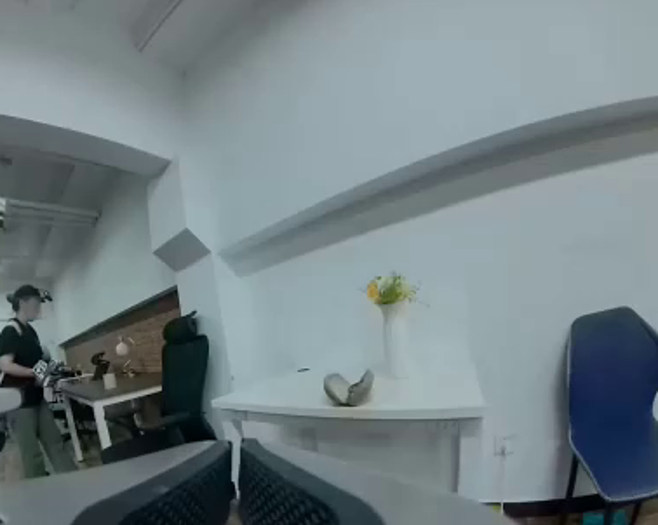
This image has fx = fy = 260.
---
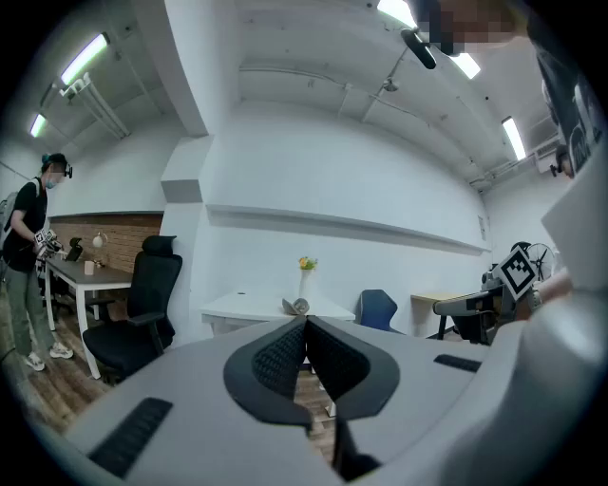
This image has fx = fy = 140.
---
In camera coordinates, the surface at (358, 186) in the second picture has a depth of 1.40 meters.
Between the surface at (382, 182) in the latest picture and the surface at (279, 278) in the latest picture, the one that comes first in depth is the surface at (279, 278) in the latest picture.
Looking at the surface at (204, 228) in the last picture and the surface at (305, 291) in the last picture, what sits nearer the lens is the surface at (305, 291) in the last picture.
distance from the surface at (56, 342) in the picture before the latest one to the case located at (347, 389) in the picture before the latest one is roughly 6.32 meters
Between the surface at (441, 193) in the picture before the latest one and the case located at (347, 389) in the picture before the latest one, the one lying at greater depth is the surface at (441, 193) in the picture before the latest one.
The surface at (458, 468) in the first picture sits 0.93 meters from the camera.
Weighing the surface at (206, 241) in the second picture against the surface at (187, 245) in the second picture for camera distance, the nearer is the surface at (187, 245) in the second picture.
